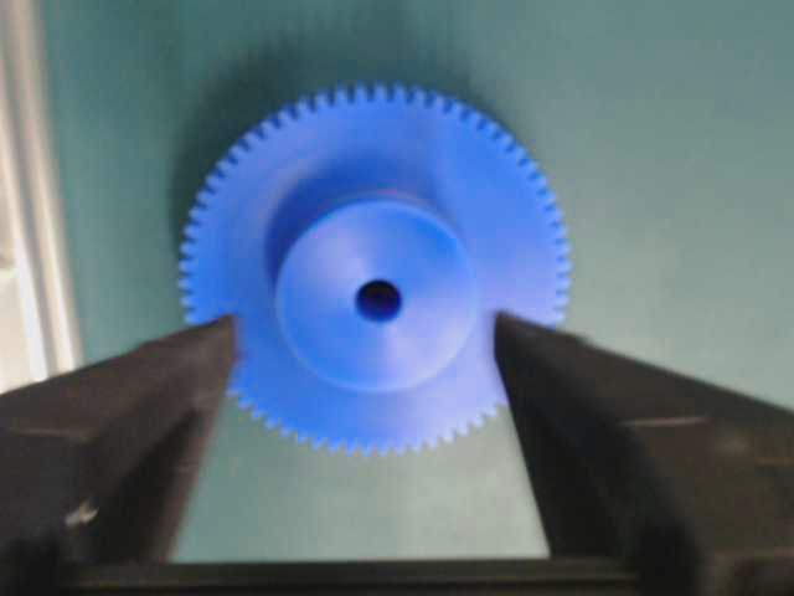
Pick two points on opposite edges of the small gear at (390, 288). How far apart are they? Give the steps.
Real size ≈ 10.3 cm
Edges: (279, 110), (475, 424)
Apparent size = √((475 - 279)² + (424 - 110)²) = 370 px
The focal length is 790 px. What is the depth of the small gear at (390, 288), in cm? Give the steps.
Distance = focal length · real size / apparent size = 790 · 10.3 / 370 = 22.0 cm
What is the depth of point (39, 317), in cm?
19.9
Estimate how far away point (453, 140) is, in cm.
19.9
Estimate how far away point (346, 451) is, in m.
0.230
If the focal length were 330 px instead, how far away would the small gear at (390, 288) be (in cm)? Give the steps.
Distance = focal length · real size / apparent size = 330 · 10.3 / 370 = 9.2 cm
